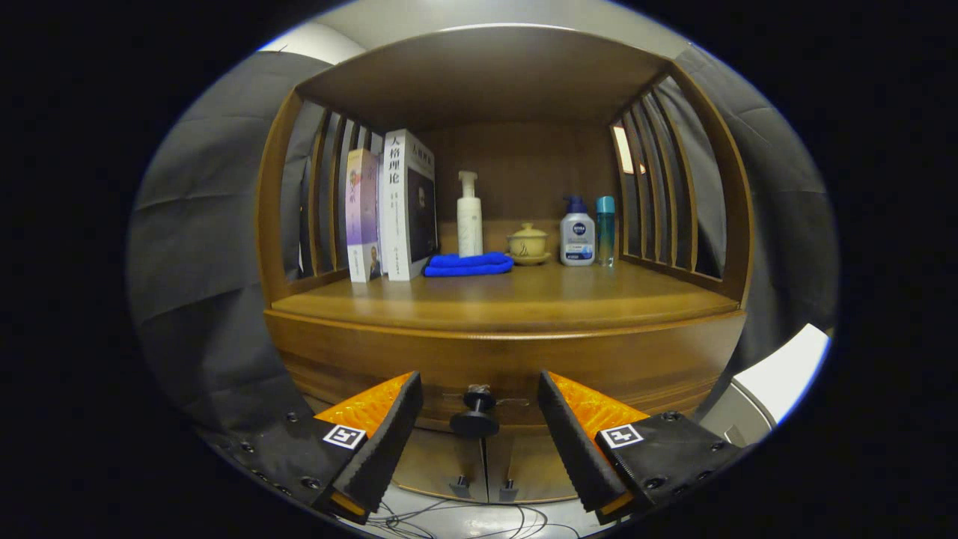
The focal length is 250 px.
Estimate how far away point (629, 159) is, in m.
0.378
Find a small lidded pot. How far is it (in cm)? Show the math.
Location: (528, 243)
Edges: (508, 246), (548, 242)
Size in pixels = √((548 − 508)² + (246 − 242)²) = 40 px
Physical size ≈ 7.1 cm
Distance from the camera = focal length × physical size / size in pixels = 250 × 7.1 / 40 = 44.4 cm
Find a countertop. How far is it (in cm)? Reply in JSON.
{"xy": [516, 299], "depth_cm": 23.5}
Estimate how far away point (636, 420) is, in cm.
7.3
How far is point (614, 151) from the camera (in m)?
0.413
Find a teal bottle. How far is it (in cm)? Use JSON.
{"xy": [606, 229], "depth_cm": 39.9}
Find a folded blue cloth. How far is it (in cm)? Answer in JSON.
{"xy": [469, 261], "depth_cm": 36.6}
